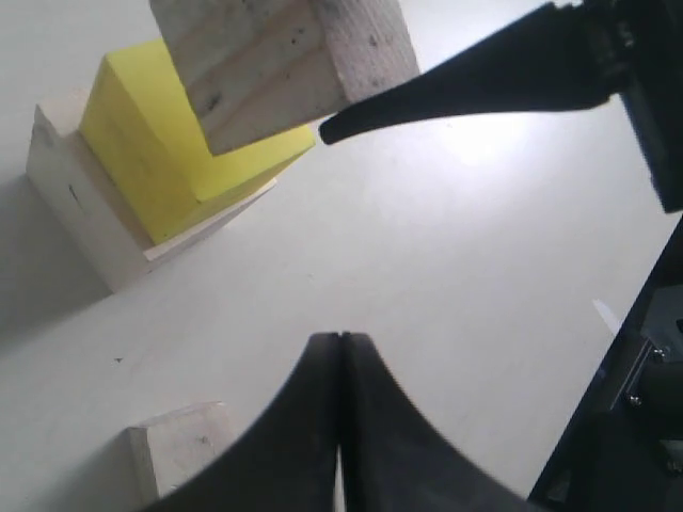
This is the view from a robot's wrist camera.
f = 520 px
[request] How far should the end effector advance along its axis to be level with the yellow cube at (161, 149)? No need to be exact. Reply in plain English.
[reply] Depth-wise, along the approach, the yellow cube at (161, 149) lies in front of the fingers by 8 cm.
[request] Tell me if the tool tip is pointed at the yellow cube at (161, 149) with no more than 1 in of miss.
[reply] nope
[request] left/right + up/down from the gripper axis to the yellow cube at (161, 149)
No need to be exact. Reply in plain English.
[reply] To line the gripper up with the yellow cube at (161, 149) in its own frame, it should move 6 cm to the left and 3 cm up.
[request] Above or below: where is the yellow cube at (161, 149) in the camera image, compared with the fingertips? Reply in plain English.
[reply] The yellow cube at (161, 149) appears above the fingertips in the camera image.
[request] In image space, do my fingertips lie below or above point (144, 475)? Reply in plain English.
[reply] In the photo, the fingertips are above point (144, 475).
